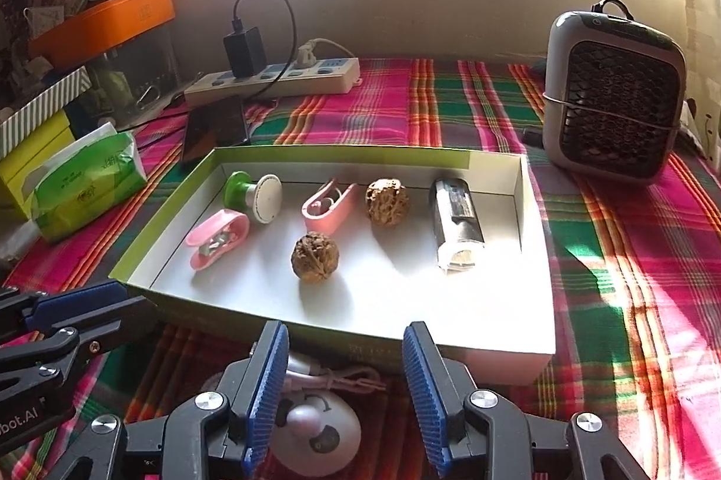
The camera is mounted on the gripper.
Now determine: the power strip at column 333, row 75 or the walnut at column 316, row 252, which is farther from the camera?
power strip
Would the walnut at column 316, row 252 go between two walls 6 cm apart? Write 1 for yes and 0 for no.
1
